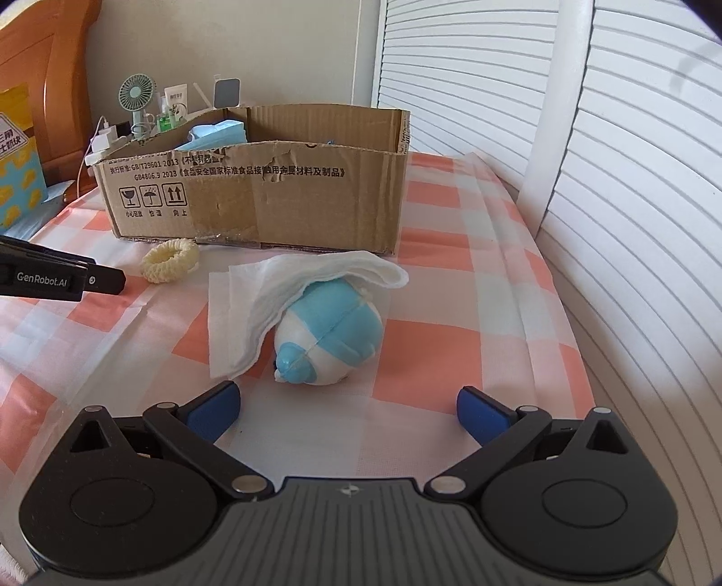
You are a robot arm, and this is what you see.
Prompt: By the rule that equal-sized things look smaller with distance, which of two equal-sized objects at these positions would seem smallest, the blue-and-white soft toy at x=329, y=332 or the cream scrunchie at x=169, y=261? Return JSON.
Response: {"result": "the cream scrunchie"}

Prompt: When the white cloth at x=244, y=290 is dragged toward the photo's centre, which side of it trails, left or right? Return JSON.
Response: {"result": "left"}

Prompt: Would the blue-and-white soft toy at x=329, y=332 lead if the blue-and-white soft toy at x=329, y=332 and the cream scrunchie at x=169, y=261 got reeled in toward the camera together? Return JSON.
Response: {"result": "yes"}

